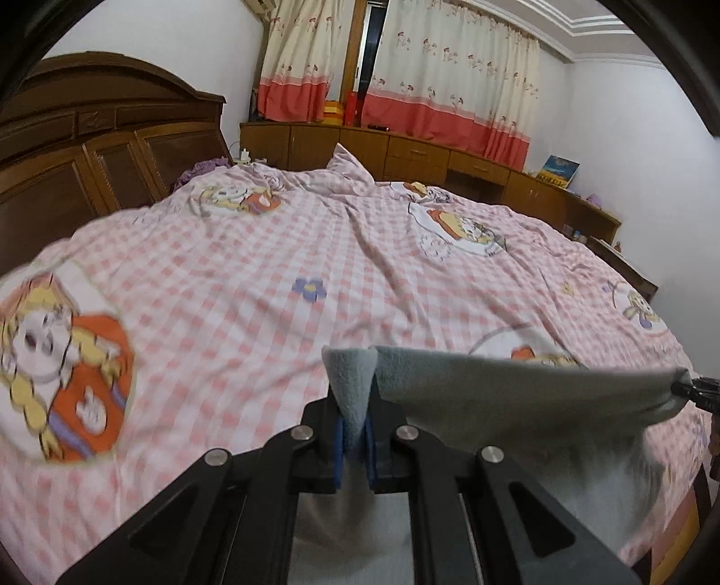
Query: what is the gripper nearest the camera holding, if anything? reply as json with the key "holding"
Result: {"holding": "grey cloth"}
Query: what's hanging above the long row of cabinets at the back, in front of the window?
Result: cream and red curtains
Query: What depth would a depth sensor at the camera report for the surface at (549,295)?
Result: Depth: 53.0 centimetres.
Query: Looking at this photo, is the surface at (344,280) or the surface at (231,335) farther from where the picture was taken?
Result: The surface at (344,280) is deeper.
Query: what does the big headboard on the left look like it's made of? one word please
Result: wood
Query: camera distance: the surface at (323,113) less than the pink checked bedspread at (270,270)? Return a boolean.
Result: False
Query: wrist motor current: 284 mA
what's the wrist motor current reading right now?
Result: 284 mA
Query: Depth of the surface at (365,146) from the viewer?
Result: I'd say 187.0 centimetres.
